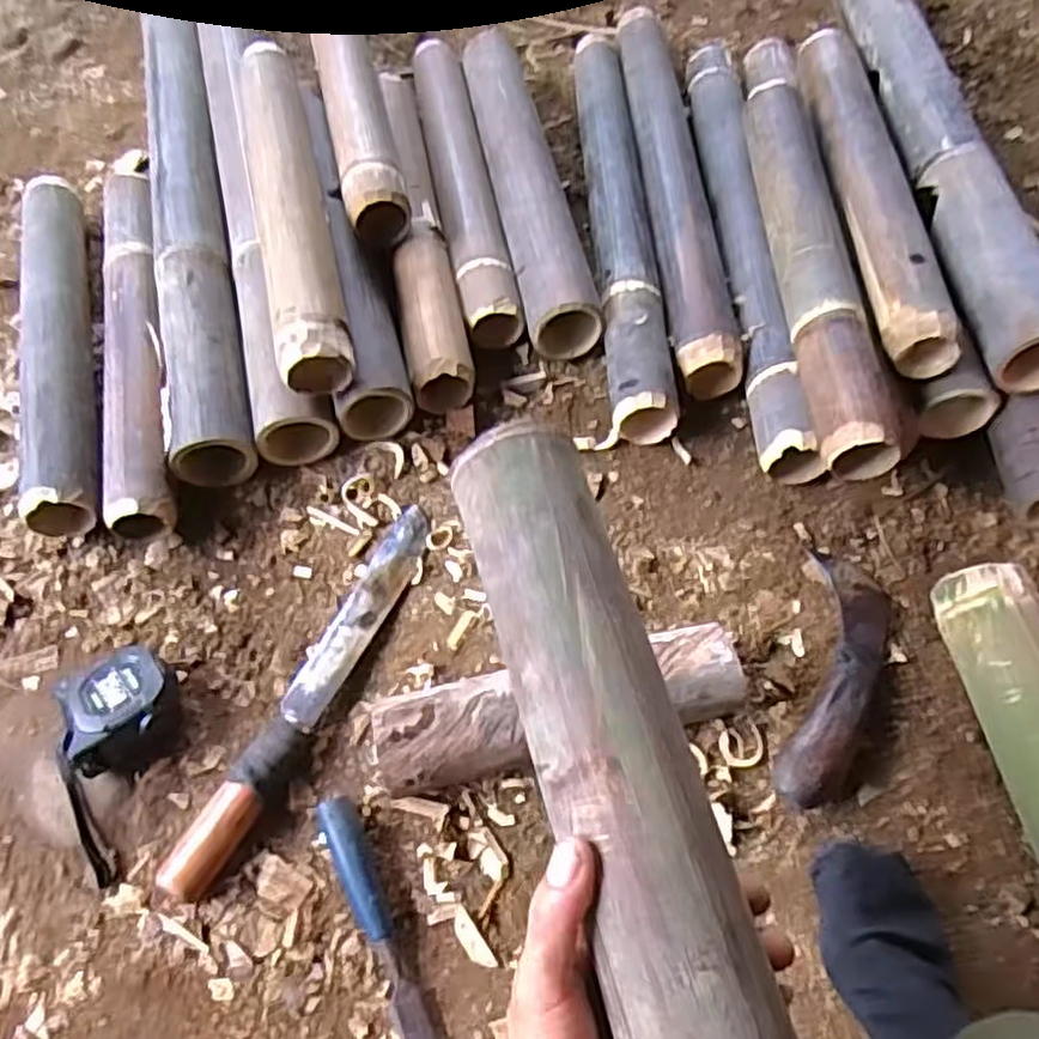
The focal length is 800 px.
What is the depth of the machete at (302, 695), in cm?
63.9
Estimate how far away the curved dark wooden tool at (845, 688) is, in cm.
62.6
